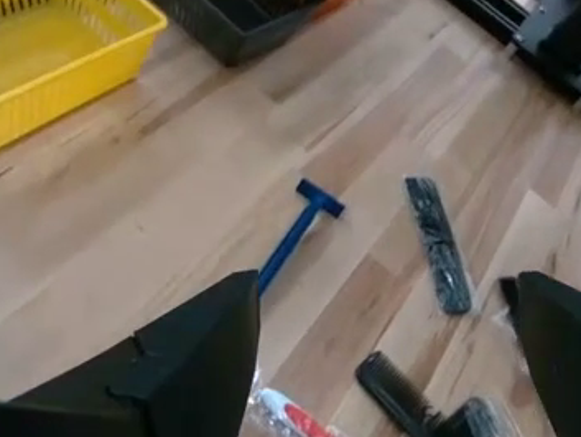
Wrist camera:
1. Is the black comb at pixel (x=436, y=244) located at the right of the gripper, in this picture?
yes
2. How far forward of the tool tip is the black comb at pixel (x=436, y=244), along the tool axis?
30.7 centimeters
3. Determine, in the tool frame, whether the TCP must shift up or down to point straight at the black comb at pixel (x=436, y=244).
down
